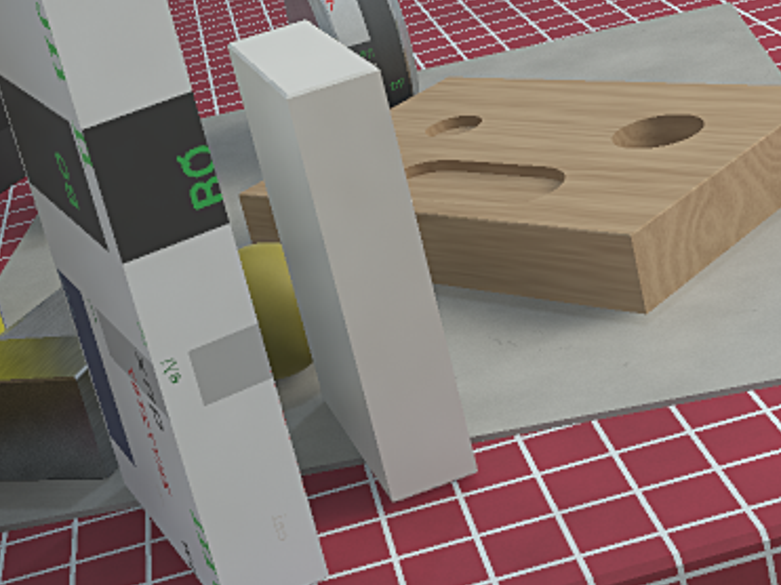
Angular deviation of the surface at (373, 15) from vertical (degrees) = 26
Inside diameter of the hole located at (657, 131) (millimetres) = 32
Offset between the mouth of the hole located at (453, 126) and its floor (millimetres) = 5
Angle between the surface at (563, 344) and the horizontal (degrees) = 0
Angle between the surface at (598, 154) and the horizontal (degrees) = 0
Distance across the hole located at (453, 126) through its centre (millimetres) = 22
